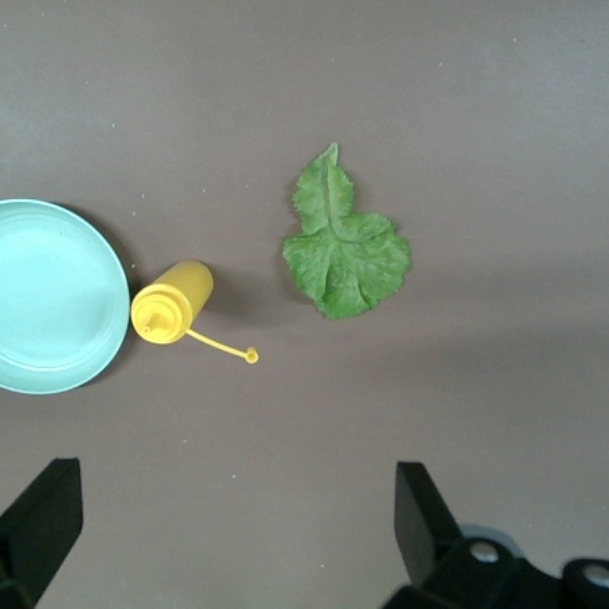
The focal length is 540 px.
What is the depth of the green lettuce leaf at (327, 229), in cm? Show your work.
True span ≈ 14.3 cm
Edge pixels: (296, 186), (379, 301)
Span in the image = √((379 − 296)² + (301 − 186)²) = 142 px
Depth = focal length × true span ÷ span in the image = 540 × 14.3 ÷ 142 = 54.4 cm
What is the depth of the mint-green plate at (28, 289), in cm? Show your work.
True span ≈ 19.6 cm
Edge pixels: (29, 200), (29, 392)
Span in the image = 392 − 200 = 192 px
Depth = focal length × true span ÷ span in the image = 540 × 19.6 ÷ 192 = 55.1 cm
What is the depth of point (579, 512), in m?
0.601
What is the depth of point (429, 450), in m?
0.587
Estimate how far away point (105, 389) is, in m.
0.572
